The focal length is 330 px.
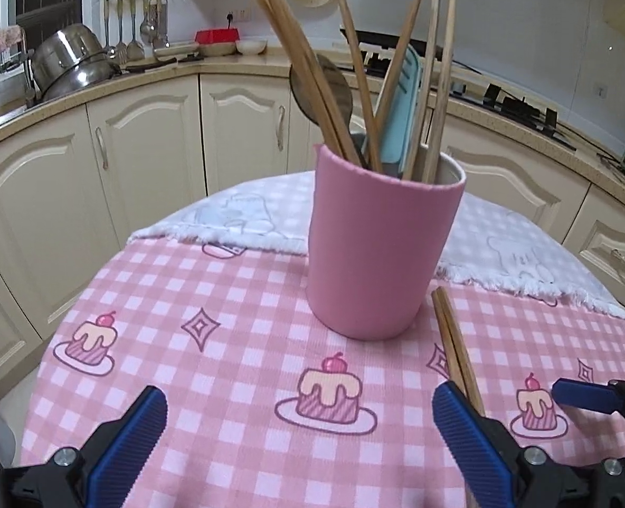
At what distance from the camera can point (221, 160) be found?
3.789 ft

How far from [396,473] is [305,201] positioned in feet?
0.86

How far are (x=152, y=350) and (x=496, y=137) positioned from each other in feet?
2.45

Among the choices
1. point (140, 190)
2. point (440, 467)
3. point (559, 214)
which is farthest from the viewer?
point (140, 190)

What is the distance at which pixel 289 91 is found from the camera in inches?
33.82

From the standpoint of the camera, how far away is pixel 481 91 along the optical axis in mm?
716

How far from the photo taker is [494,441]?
0.228 feet

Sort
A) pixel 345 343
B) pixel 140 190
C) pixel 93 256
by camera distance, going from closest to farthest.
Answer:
pixel 345 343 → pixel 93 256 → pixel 140 190

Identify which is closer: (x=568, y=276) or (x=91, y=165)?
(x=568, y=276)

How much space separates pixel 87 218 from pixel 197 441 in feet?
3.26

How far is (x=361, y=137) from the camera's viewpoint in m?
0.19

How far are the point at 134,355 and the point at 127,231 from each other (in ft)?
3.33

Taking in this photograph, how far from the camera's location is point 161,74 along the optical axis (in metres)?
0.87

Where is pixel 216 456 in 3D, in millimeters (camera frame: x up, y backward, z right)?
(-98, -132, -47)

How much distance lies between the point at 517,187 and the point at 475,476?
74.3 centimetres

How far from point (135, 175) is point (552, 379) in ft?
3.79

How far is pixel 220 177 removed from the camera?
120.4 centimetres

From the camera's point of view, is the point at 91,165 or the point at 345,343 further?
the point at 91,165

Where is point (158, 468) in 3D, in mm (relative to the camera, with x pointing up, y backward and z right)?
(-104, -121, -76)

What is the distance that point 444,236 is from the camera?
0.539 feet

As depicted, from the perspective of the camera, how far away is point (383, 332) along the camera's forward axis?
0.20m

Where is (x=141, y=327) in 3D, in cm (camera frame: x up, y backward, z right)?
(-4.6, -19.0, -11.3)

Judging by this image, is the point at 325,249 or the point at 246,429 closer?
the point at 246,429
